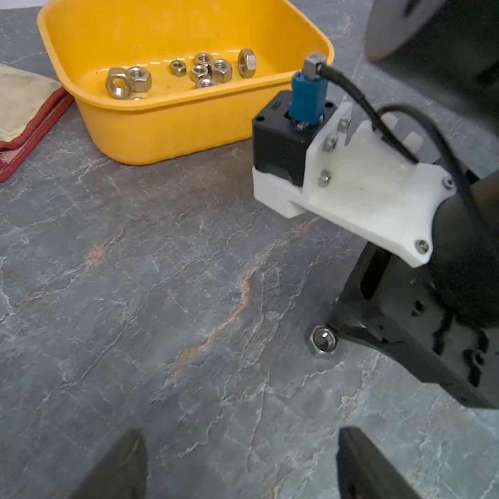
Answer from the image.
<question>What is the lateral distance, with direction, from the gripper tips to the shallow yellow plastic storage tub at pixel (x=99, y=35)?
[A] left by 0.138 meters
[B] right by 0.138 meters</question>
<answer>[A] left by 0.138 meters</answer>
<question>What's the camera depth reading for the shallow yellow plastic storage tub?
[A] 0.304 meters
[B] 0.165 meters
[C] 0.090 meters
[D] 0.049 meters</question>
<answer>[A] 0.304 meters</answer>
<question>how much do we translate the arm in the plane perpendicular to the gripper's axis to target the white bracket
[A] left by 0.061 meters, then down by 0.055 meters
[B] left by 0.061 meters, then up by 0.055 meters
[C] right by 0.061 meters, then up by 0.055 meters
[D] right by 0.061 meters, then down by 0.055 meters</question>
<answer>[C] right by 0.061 meters, then up by 0.055 meters</answer>
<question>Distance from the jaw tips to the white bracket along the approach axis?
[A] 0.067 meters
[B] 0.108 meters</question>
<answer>[A] 0.067 meters</answer>
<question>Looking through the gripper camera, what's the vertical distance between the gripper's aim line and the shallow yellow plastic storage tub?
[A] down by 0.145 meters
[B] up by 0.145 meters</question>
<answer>[B] up by 0.145 meters</answer>
